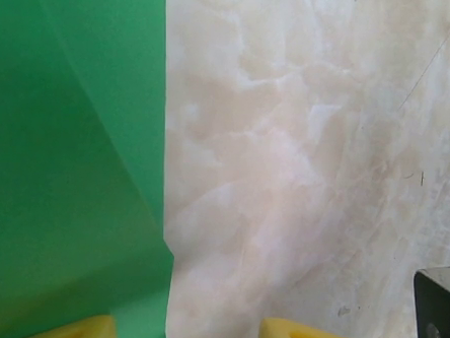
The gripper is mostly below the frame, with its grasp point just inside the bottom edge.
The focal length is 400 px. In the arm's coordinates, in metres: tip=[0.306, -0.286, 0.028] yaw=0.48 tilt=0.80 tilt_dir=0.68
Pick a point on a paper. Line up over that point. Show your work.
Paper: pixel (26, 226)
Where the gripper would land: (159, 317)
Error right in the picture ~ -0.029 m
Error up in the picture ~ 0.033 m
Picture right, in the arm's axes = (cos(yaw), sin(yaw)) = (cos(0.48), sin(0.48)) = (0.887, 0.462)
Picture up, in the arm's axes = (-sin(yaw), cos(yaw)) = (-0.462, 0.887)
Move = error right * picture right + error up * picture up = -0.029 * (0.887, 0.462) + 0.033 * (-0.462, 0.887) = (-0.041, 0.016) m
Target = tip + move = (0.306, -0.286) + (-0.041, 0.016) = (0.265, -0.270) m
Distance to move = sqrt((-0.041)**2 + 0.016**2) = 0.044 m
Already lined up (within 0.02 m)? 0.044 >= 0.02, so no
